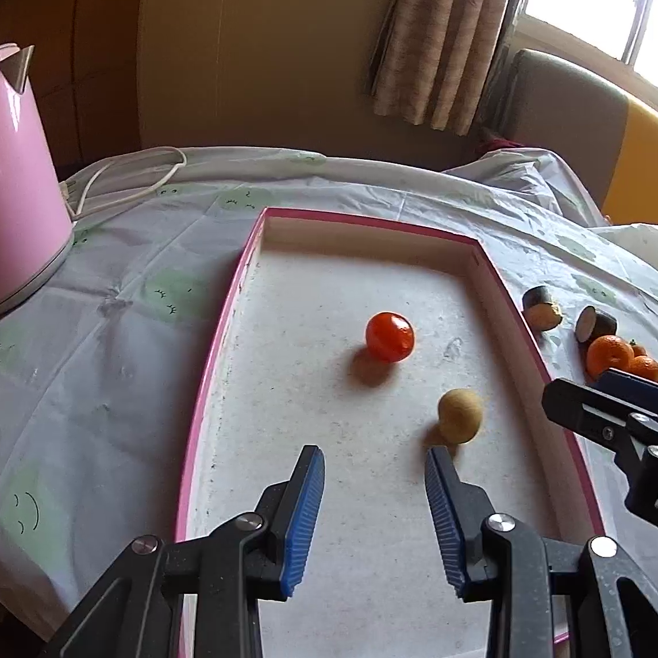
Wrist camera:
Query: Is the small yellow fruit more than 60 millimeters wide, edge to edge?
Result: nope
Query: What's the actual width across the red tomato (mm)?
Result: 28 millimeters, roughly.
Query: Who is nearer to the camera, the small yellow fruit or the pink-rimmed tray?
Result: Closer: the pink-rimmed tray
